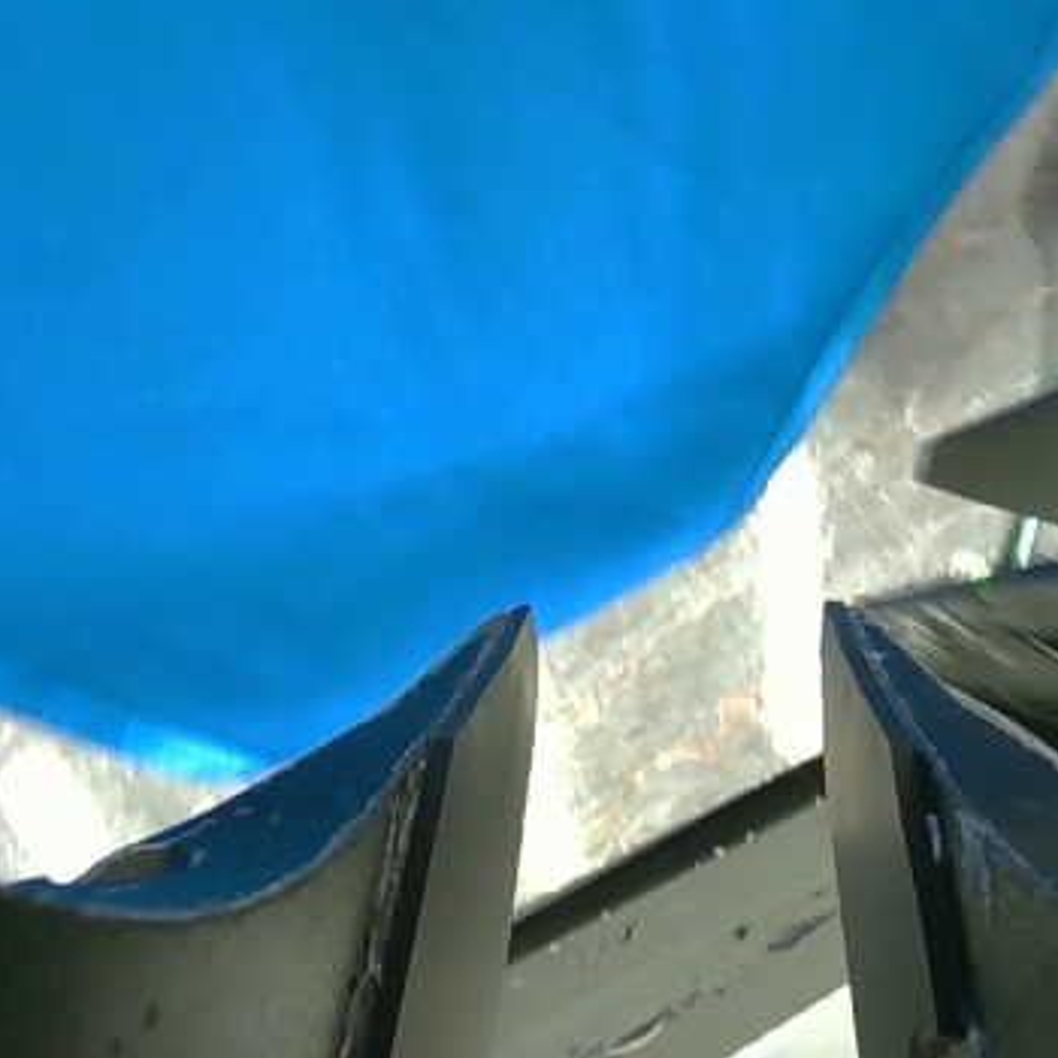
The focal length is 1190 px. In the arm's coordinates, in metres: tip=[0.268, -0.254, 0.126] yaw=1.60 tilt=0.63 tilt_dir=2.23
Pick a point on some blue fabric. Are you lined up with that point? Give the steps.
Blue fabric: at (312, 207)
Spot straight below the gripper: (379, 320)
Gap right in the image ≈ -0.010 m
Gap up in the image ≈ 0.025 m
Image right, in the arm's axes = (cos(yaw), sin(yaw)) = (cos(1.60), sin(1.60)) = (-0.029, 1.000)
Image up, in the arm's axes = (-sin(yaw), cos(yaw)) = (-1.000, -0.029)
Move = gap right * image right + gap up * image up = -0.010 * (-0.029, 1.000) + 0.025 * (-1.000, -0.029) = (-0.025, -0.011) m
New position = tip + move = (0.268, -0.254) + (-0.025, -0.011) = (0.243, -0.265) m
Length of the move = sqrt((-0.025)^2 + (-0.011)^2) = 0.027 m
Lined up (within 0.02 m)? 0.027 >= 0.02, so no
